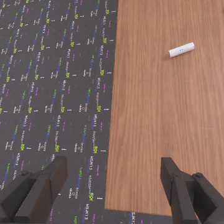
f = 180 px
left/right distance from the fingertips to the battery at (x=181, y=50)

right 124 millimetres

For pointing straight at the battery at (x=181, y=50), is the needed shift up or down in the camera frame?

up

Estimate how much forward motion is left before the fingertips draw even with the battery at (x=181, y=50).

244 millimetres

